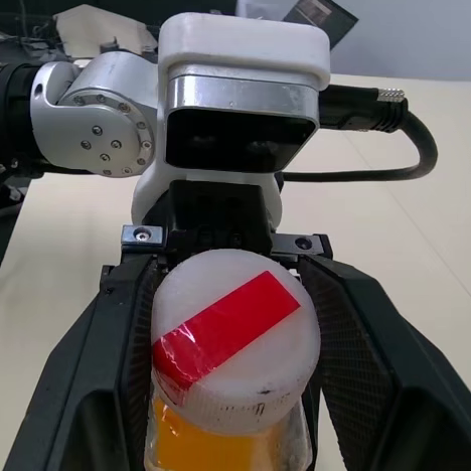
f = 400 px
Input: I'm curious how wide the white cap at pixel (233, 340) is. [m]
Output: 0.035
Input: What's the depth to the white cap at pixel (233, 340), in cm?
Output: 8.0
